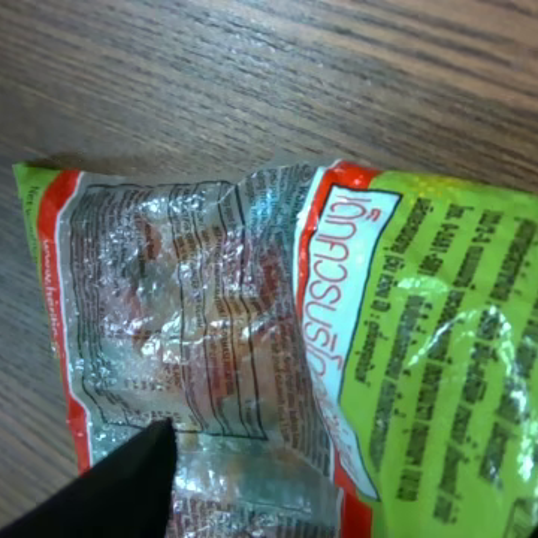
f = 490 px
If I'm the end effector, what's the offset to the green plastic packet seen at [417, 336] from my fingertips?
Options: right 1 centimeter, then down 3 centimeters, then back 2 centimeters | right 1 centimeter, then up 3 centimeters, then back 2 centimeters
right 1 centimeter, then up 3 centimeters, then back 2 centimeters
